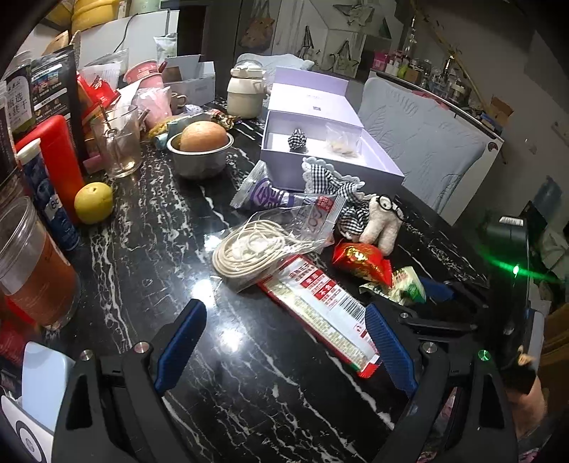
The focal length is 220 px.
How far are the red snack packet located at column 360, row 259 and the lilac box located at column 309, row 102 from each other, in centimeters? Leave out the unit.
44.3
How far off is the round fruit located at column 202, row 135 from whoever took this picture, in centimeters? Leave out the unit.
25.1
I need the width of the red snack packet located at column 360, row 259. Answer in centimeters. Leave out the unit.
3.5
